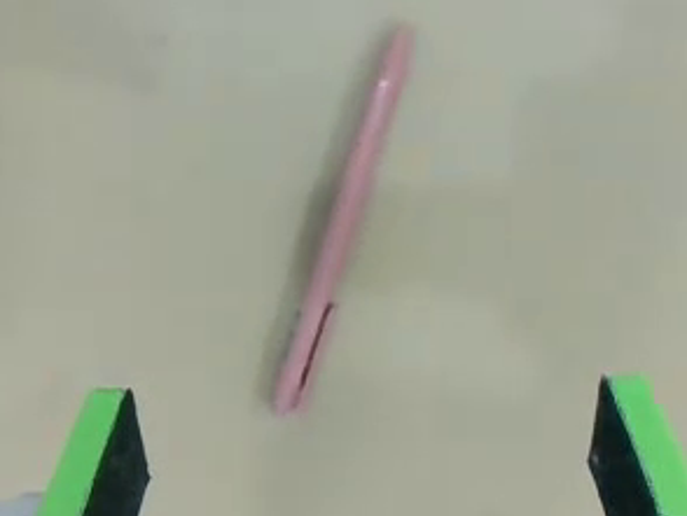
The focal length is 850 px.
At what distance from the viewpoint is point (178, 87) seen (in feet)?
0.884

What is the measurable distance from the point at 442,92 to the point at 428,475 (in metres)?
0.142

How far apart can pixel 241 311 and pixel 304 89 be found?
0.081 m

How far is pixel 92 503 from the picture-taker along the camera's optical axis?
0.375ft

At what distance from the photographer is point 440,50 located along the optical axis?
0.259m

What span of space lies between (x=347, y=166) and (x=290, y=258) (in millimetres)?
37

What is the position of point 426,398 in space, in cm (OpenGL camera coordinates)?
(2.9, -5.0, -29.9)

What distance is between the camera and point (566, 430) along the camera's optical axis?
30.1 cm

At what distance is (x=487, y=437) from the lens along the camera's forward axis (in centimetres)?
30.3

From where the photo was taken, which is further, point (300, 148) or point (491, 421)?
point (491, 421)

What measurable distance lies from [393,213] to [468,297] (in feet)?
0.128

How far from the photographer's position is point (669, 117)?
260 millimetres

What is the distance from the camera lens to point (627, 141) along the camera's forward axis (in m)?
0.264

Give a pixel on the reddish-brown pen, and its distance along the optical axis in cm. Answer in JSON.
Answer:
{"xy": [344, 218], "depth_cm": 27.4}

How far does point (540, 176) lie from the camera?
0.270 metres

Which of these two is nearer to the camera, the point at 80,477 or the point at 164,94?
the point at 80,477

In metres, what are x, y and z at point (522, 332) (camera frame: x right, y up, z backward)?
(0.062, -0.027, -0.289)

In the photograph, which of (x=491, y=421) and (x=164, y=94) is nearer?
(x=164, y=94)
